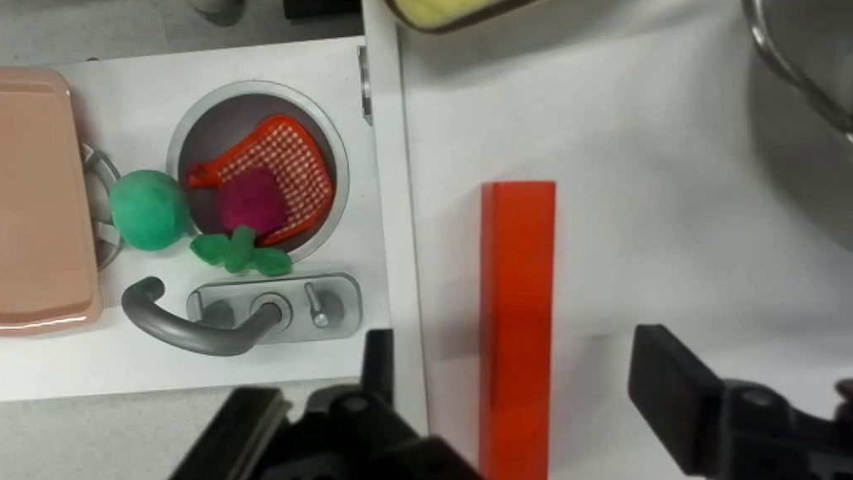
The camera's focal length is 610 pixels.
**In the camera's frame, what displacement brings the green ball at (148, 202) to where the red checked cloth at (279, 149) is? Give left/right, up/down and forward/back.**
right by 8.9 cm / up by 6.1 cm / forward by 7.8 cm

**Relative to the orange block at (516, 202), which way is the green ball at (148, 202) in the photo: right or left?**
left

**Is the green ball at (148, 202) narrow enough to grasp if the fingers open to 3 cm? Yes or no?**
no

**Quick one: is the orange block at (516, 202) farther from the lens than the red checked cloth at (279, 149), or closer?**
closer

